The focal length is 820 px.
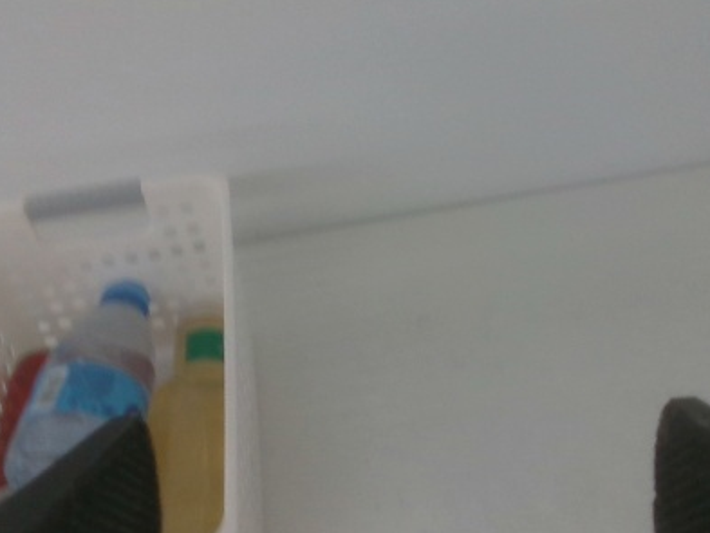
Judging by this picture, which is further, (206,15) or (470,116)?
(470,116)

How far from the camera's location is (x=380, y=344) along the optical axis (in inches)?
23.14

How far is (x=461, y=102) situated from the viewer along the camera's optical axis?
0.608m

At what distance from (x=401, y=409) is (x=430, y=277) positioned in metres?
0.120

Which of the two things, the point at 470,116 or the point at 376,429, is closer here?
the point at 376,429

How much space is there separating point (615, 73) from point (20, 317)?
0.460m

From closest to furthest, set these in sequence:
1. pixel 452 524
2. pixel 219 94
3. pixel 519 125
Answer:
pixel 452 524, pixel 219 94, pixel 519 125

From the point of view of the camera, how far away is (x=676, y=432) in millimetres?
108

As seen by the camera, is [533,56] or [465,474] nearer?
[465,474]

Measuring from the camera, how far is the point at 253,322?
0.619m

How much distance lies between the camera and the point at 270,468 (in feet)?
1.742

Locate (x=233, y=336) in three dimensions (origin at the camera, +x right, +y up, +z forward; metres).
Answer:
(-0.061, -0.036, 0.415)

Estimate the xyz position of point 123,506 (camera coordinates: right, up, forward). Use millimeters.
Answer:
(-28, -30, 103)

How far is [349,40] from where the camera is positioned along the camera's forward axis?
0.558 metres

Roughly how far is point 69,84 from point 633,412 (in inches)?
16.92

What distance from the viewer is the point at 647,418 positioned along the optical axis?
0.513m

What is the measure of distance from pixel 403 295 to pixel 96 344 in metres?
0.228

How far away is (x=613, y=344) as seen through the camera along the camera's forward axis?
55.6 centimetres

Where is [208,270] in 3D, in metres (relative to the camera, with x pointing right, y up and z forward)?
(-0.101, -0.002, 0.572)

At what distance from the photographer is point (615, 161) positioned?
0.669 metres

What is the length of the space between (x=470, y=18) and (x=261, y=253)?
0.250 meters

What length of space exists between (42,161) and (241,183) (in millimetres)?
142

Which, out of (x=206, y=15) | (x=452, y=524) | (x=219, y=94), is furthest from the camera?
(x=219, y=94)
